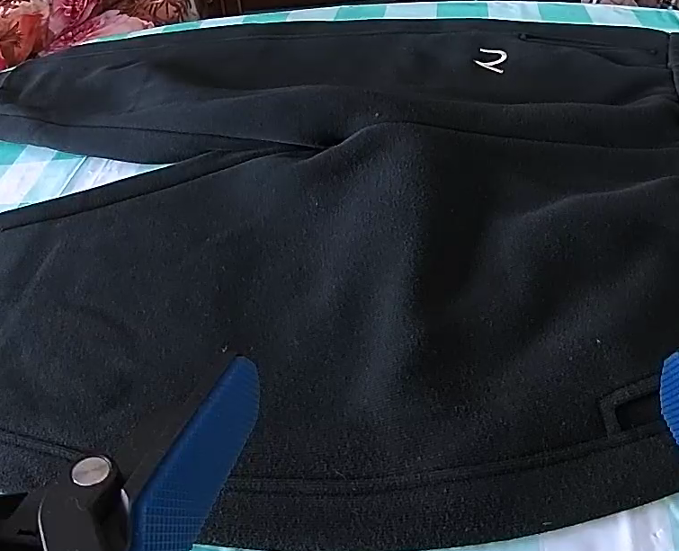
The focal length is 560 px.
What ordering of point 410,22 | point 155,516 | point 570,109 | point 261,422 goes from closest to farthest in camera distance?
1. point 155,516
2. point 261,422
3. point 570,109
4. point 410,22

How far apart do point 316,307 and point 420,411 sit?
0.079 metres

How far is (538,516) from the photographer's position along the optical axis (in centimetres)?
19.8

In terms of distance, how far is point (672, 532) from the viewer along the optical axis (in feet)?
0.606

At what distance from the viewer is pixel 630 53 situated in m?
0.395

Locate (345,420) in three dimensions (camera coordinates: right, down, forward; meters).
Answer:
(0.001, 0.064, 0.241)

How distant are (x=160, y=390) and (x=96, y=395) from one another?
1.60 inches

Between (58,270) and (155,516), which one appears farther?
(58,270)

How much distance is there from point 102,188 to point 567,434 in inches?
13.97

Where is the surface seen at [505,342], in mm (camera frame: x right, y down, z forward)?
(75, 31, 245)

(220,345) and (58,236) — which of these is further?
(58,236)

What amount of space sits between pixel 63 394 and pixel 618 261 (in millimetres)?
306

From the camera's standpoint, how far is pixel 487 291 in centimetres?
26.3

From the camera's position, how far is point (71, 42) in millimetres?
996

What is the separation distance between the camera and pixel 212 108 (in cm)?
39.0

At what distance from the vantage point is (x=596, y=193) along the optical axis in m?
0.284

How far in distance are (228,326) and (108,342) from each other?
76mm

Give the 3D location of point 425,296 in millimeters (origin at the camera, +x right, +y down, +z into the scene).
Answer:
(42, 10, 268)

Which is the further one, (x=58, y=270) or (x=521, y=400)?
(x=58, y=270)

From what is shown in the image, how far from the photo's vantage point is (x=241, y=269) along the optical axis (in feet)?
1.023

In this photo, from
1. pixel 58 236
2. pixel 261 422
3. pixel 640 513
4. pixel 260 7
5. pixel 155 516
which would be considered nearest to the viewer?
pixel 155 516

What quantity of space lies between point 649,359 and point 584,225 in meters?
0.084

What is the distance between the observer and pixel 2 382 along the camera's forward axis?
289mm
